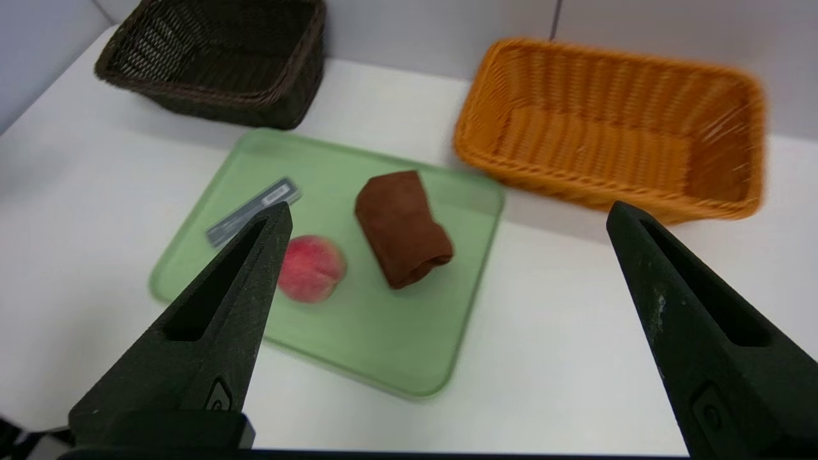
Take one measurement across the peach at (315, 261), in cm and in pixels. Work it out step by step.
Physical size ≈ 7.0 cm
Endpoints: (305, 303), (322, 237)
Size in the image = √((322 − 305)² + (303 − 237)²) = 68 px
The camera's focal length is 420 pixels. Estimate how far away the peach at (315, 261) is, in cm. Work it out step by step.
Depth = focal length × physical size ÷ size in the image = 420 × 7.0 ÷ 68 = 43.2 cm
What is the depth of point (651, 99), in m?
0.48
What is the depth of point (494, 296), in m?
0.44
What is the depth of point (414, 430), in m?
0.39
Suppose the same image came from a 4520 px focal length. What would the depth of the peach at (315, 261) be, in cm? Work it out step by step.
Depth = focal length × physical size ÷ size in the image = 4520 × 7.0 ÷ 68 = 465.3 cm
